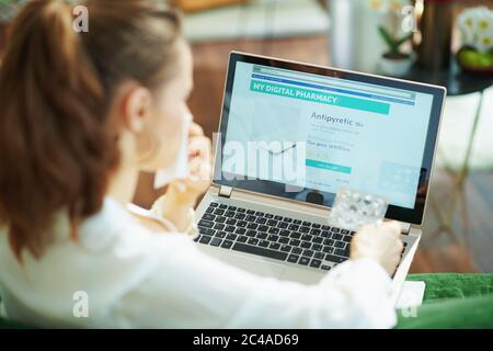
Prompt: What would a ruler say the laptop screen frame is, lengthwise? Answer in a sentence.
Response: It measures roughly 0.30 m.

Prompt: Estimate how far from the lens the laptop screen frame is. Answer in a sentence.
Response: Its depth is about 1.60 m.

